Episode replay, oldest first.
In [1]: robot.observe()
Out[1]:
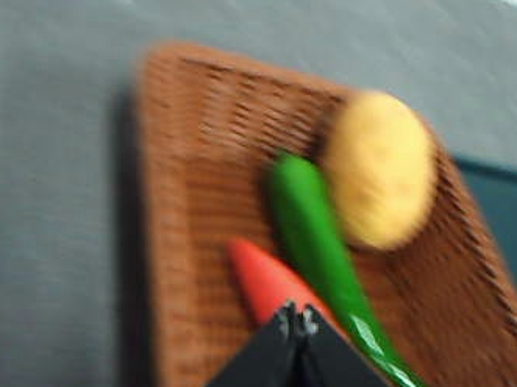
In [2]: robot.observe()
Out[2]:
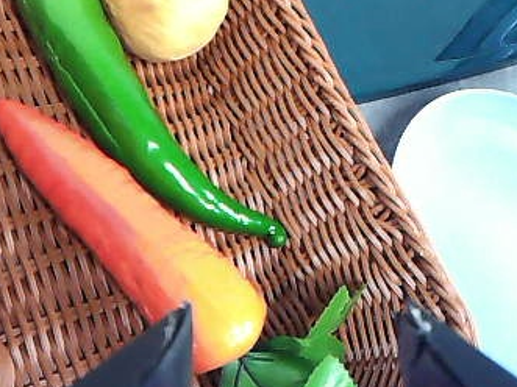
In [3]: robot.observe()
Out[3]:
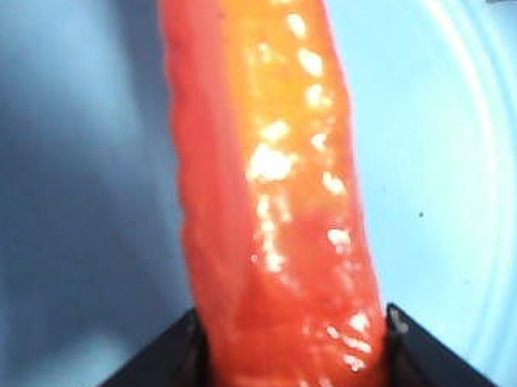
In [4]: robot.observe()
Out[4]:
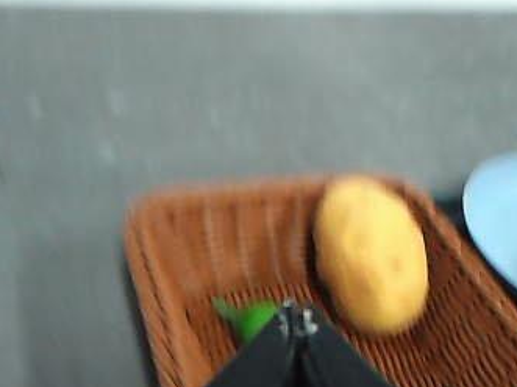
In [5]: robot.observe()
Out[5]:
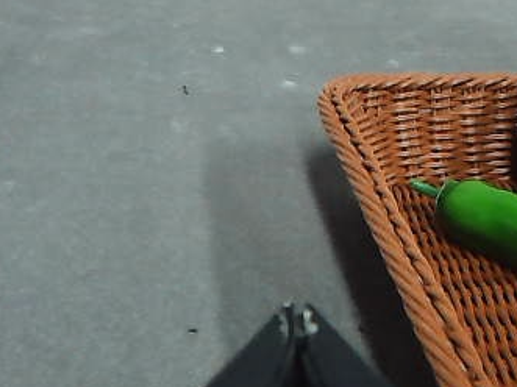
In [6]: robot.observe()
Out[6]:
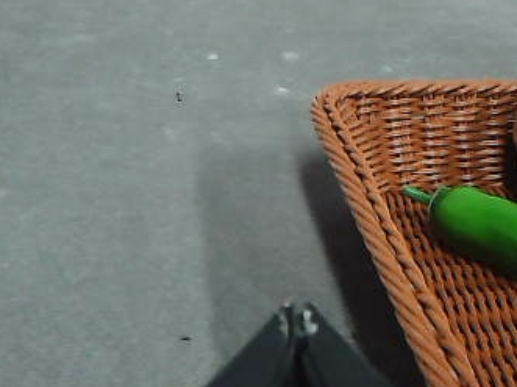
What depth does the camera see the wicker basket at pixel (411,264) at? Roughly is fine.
25 centimeters

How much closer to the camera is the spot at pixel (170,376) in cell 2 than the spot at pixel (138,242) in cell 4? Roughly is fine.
29 centimeters

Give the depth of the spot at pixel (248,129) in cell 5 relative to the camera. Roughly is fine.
46 centimeters

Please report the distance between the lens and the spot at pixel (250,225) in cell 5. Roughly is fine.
37 centimeters

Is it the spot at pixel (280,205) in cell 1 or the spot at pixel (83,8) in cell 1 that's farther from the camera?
The spot at pixel (83,8) in cell 1

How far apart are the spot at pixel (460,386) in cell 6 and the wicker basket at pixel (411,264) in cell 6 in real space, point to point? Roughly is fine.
5 centimeters

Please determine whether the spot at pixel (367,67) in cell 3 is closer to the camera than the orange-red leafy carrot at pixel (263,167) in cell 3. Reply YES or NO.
NO

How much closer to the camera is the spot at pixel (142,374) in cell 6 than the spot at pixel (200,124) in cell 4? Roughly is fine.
32 centimeters

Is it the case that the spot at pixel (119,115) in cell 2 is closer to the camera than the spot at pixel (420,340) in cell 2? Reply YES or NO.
NO

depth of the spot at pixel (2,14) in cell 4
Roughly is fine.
71 centimeters

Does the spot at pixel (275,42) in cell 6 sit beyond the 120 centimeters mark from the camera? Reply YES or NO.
NO

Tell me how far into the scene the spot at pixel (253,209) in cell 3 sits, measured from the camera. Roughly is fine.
11 centimeters

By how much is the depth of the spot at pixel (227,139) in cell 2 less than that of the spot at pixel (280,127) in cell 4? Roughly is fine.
28 centimeters

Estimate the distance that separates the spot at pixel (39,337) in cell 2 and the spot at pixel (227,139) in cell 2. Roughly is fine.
13 centimeters

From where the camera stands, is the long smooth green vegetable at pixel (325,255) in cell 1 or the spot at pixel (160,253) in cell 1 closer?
The spot at pixel (160,253) in cell 1

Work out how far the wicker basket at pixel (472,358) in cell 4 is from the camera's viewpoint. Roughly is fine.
39 centimeters

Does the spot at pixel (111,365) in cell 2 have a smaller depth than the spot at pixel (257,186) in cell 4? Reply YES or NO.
YES

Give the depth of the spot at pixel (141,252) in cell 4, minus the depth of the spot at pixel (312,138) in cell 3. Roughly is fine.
27 centimeters

